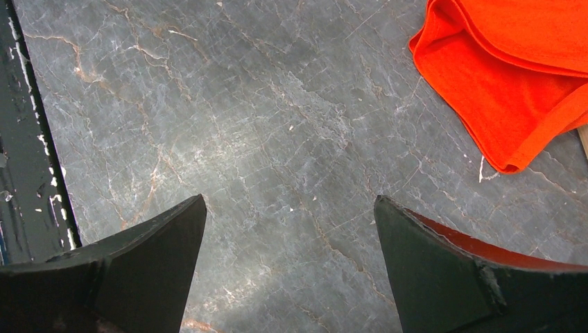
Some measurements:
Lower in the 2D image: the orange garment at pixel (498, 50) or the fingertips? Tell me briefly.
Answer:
The fingertips are lower in the 2D image.
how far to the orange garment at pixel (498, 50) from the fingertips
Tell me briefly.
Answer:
10.2in away.
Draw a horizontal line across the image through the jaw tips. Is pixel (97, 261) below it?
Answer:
Yes.
